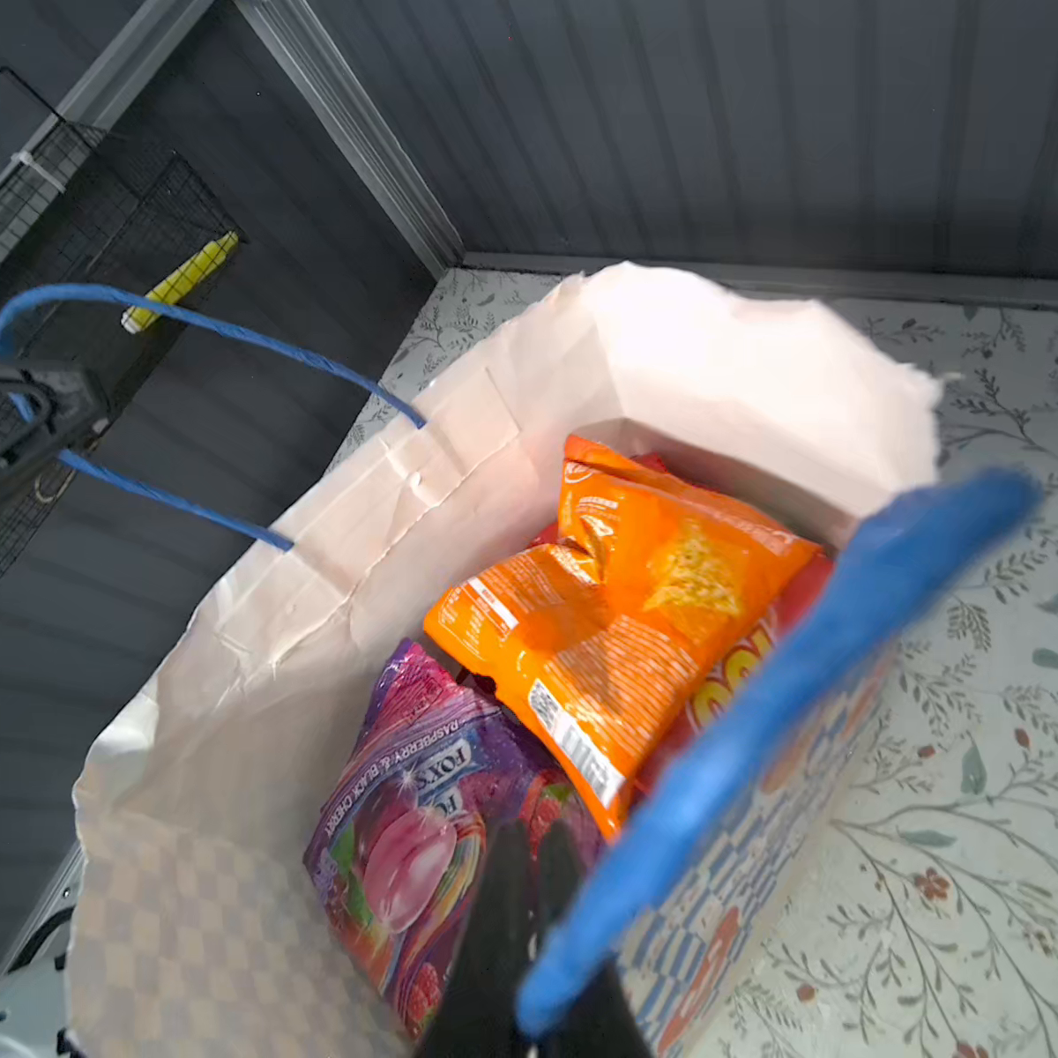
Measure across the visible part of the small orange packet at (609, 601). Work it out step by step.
True size ~ 11.9 cm
Edges: (523, 723), (692, 486)
Size in the image = sqrt((692 - 523)**2 + (723 - 486)**2) = 291 px
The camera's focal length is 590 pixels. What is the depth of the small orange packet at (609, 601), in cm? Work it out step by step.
Distance = focal length * true size / size in the image = 590 * 11.9 / 291 = 24.1 cm
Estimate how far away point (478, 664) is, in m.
0.250
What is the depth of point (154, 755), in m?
0.236
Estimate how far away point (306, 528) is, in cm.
24.9
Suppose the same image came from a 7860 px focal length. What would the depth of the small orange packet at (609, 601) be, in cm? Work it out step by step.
Distance = focal length * true size / size in the image = 7860 * 11.9 / 291 = 321.4 cm
